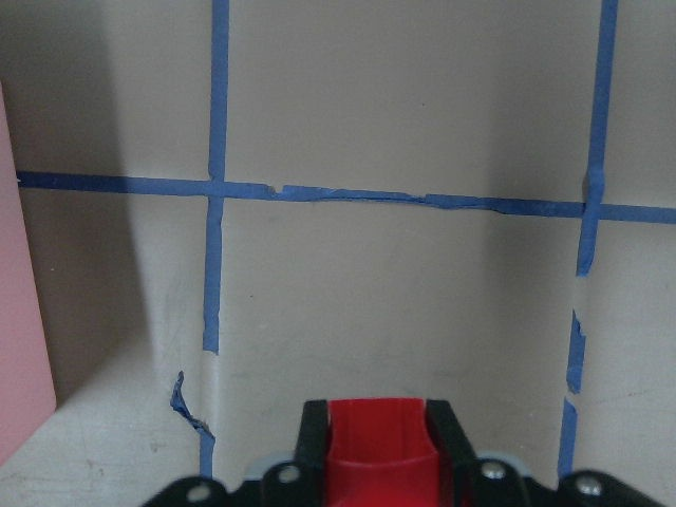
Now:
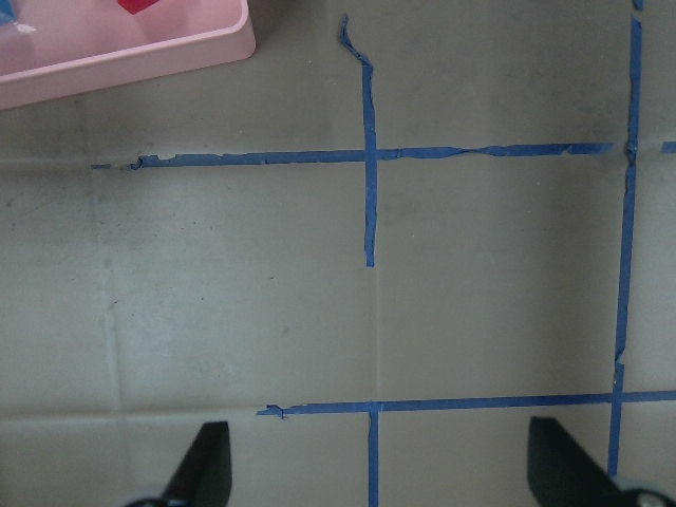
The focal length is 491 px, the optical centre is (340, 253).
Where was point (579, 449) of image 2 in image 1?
on the gripper
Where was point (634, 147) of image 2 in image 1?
out of view
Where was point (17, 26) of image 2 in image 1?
out of view
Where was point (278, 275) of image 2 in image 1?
out of view
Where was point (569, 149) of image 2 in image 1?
out of view
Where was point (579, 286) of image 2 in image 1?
out of view
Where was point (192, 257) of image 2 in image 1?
out of view
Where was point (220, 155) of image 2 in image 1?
out of view
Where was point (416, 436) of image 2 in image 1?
out of view
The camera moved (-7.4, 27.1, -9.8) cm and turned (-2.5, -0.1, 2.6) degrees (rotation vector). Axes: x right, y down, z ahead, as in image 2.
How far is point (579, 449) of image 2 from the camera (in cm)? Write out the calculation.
Match in image 1: it moves with the camera, so can't triangulate
Estimated depth ~ 12.4 cm
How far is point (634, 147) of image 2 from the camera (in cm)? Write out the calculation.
Match in image 1: out of view, so can't triangulate
Estimated depth ~ 44.5 cm
